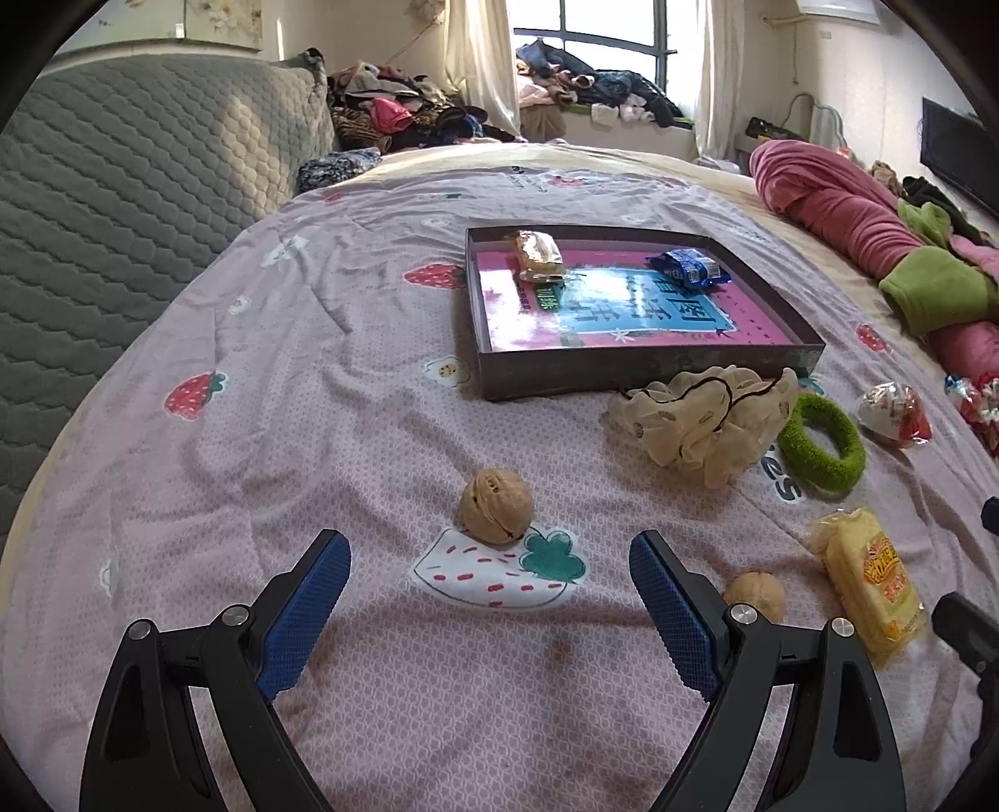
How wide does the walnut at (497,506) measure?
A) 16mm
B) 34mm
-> B
